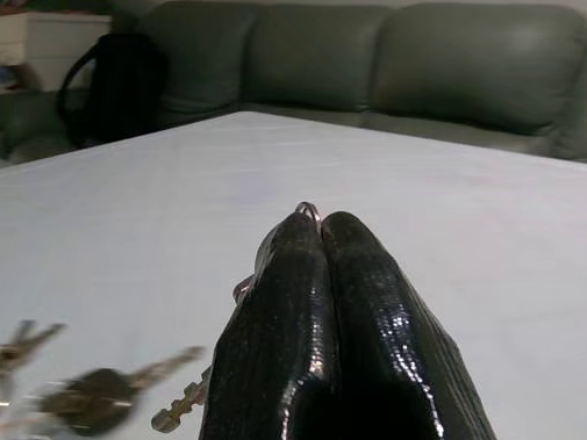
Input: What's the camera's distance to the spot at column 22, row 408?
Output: The spot at column 22, row 408 sits about 224 mm away.
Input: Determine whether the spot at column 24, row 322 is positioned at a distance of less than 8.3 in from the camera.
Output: nope
